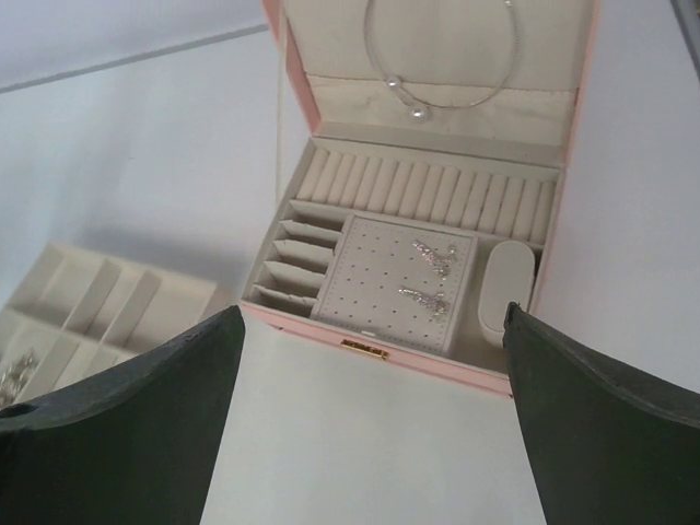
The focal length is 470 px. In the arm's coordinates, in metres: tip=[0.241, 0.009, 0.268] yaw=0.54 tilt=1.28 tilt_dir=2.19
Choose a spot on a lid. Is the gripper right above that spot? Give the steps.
Lid: pixel (442, 41)
Where the gripper would land: (460, 397)
Gap right in the image ≈ 0.019 m (measured parallel to the ground, though from here the point appears left of the landing spot)
Gap up in the image ≈ 0.229 m
Image right, in the arm's axes = (cos(yaw), sin(yaw)) = (cos(0.54), sin(0.54)) = (0.858, 0.514)
Image up, in the arm's axes = (-sin(yaw), cos(yaw)) = (-0.514, 0.858)
Move = gap right × image right + gap up × image up = 0.019 × (0.858, 0.514) + 0.229 × (-0.514, 0.858) = (-0.101, 0.206) m
Goal = tip + move = (0.241, 0.009) + (-0.101, 0.206) = (0.140, 0.215) m
Length of the move = √((-0.101)² + 0.206²) = 0.229 m
Lined up (within 0.02 m)? 0.229 ≥ 0.02, so no
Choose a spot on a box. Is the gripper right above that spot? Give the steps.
Box: pixel (458, 172)
Where the gripper would land: (460, 397)
Gap right in the image ≈ 0.017 m
Gap up in the image ≈ 0.175 m
Image right, in the arm's axes = (cos(yaw), sin(yaw)) = (cos(0.54), sin(0.54)) = (0.858, 0.514)
Image up, in the arm's axes = (-sin(yaw), cos(yaw)) = (-0.514, 0.858)
Move = gap right × image right + gap up × image up = 0.017 × (0.858, 0.514) + 0.175 × (-0.514, 0.858) = (-0.075, 0.159) m
Goal = tip + move = (0.241, 0.009) + (-0.075, 0.159) = (0.166, 0.168) m
Length of the move = √((-0.075)² + 0.159²) = 0.176 m
Lined up (within 0.02 m)? 0.176 ≥ 0.02, so no
